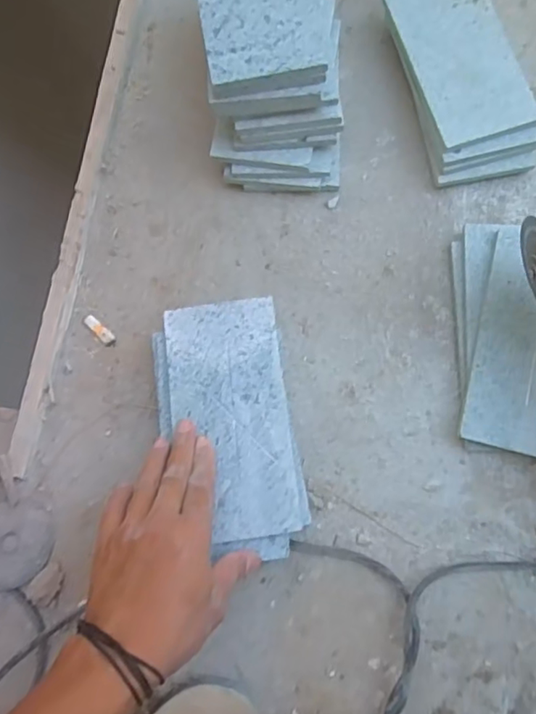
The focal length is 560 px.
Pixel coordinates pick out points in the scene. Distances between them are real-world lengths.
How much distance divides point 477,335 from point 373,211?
0.538ft

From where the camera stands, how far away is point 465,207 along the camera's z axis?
1.803ft

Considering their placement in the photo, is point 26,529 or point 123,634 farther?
point 26,529

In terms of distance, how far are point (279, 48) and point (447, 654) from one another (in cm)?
53.1

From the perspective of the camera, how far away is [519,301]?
1.628ft

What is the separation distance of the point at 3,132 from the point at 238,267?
4.597 feet

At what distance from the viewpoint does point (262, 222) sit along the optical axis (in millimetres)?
572

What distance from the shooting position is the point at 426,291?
54.0 cm

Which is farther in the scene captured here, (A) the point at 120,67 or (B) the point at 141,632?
(A) the point at 120,67

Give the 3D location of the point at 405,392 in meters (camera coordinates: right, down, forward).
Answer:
(0.130, 0.033, 0.527)

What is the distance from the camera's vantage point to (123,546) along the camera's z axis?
1.345ft

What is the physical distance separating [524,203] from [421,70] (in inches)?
6.65

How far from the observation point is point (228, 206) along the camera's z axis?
22.73 inches

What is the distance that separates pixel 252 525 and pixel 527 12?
23.83 inches

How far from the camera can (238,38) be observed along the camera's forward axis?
45.8cm

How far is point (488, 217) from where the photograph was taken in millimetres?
545

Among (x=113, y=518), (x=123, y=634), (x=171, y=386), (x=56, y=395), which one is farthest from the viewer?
(x=56, y=395)

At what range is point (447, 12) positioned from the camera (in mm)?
525

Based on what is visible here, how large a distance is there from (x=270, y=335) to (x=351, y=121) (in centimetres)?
26.3

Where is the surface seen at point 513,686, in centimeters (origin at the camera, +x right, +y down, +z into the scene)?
(20.2, 26.9, 47.7)

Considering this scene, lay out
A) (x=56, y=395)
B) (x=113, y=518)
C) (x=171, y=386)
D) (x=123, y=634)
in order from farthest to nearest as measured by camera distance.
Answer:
(x=56, y=395) → (x=171, y=386) → (x=113, y=518) → (x=123, y=634)

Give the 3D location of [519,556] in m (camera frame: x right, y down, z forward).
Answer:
(0.219, 0.172, 0.492)
